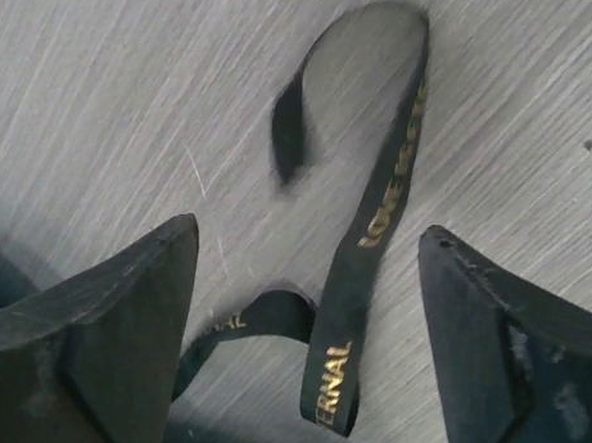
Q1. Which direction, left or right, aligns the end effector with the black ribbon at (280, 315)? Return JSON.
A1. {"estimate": "left"}

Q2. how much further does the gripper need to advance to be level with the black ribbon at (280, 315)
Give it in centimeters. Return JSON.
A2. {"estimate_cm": 4.6}

